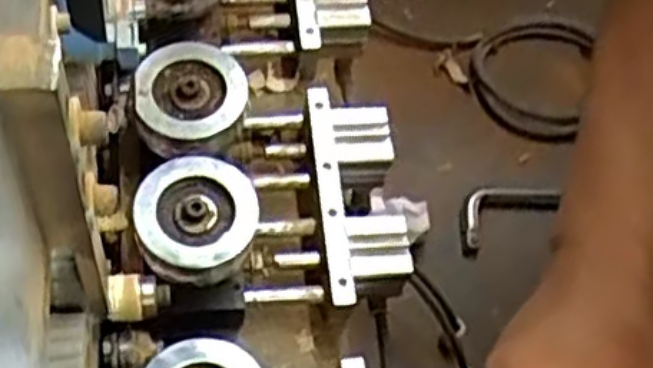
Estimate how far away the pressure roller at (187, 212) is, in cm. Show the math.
Edges: (196, 155), (196, 286)
Physical size ≈ 7.8 cm
Apparent size = 286 − 155 = 131 px
Focal length ≈ 900 px
Depth = focal length × physical size / apparent size = 900 × 7.8 / 131 = 53.6 cm
